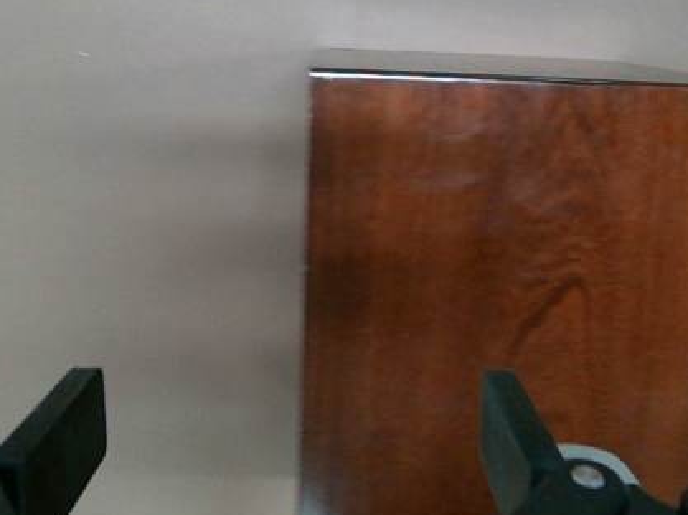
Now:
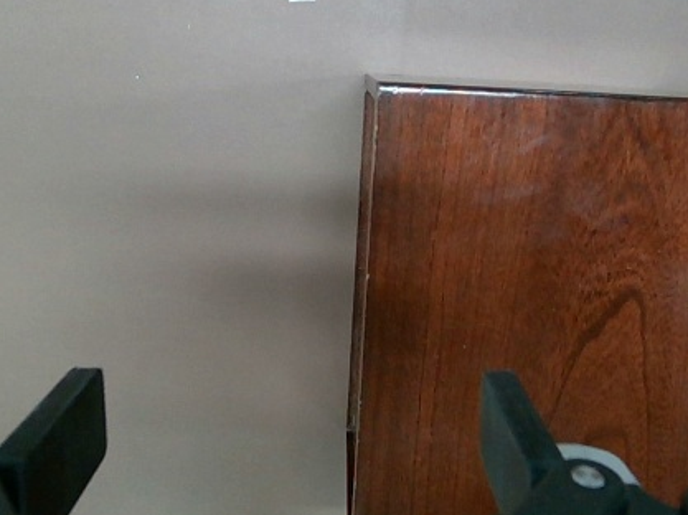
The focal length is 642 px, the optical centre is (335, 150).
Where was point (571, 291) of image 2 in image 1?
[513, 279]
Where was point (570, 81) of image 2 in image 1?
[530, 54]
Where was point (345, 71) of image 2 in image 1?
[298, 45]
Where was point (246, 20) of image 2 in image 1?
out of view
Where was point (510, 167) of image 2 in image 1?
[450, 155]
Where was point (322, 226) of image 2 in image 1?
[278, 205]
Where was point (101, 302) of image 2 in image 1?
[56, 283]
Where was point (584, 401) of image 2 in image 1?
[527, 388]
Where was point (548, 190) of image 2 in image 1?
[489, 178]
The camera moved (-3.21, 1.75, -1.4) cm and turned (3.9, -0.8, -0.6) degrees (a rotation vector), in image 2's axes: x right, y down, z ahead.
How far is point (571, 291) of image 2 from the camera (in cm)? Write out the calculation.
Same point in image 1: (513, 279)
Lens distortion: small
Without the rotation = (513, 279) rotated by (-3.9, 0.8, 0.6) degrees = (524, 328)
Shift in x = 524 - 571 = -47 px
Pixels from centre = 524 - 335 = 189 px
Depth = (focal length * move right - pixels from centre * move ahead) / shift = (642 * (-3.21) - 189 * (-1.4)) / (-47) = (-2060.82 - (-264.6)) / (-47) = -1796.22 / (-47) = 38.2 cm
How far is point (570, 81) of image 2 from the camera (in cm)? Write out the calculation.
Same point in image 1: (530, 54)
Lens distortion: small
Without the rotation = (530, 54) rotated by (-3.9, 0.8, 0.6) degrees = (539, 100)
Shift in x = 539 - 570 = -31 px
Pixels from centre = 539 - 335 = 204 px
Depth = (focal length * move right - pixels from centre * move ahead) / shift = (642 * (-3.21) - 204 * (-1.4)) / (-31) = (-2060.82 - (-285.6)) / (-31) = -1775.22 / (-31) = 57.3 cm
